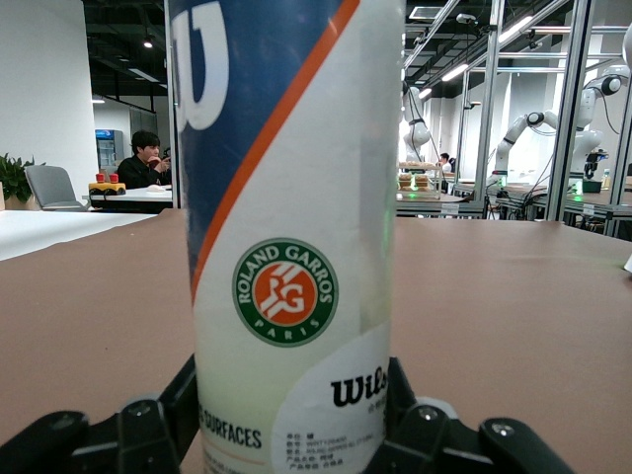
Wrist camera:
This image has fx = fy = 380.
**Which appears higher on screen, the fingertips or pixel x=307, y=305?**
pixel x=307, y=305

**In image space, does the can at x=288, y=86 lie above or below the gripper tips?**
above

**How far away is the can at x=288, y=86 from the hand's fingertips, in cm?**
12.3 cm

